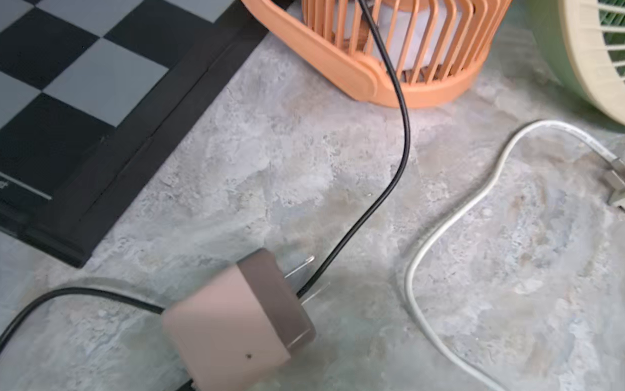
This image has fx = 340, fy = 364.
The depth of the pink adapter located at [239, 328] is 126 millimeters.
Straight-line distance, the spot at [411, 173] to the pink adapter located at [239, 328]: 118 millimeters.
The spot at [230, 210] lies at roughly 178 millimeters from the camera.
Of the spot at [480, 136] and the spot at [405, 267], nearest the camera position is the spot at [405, 267].
Between the spot at [480, 136] and the spot at [114, 320], the distance is 209 millimeters.
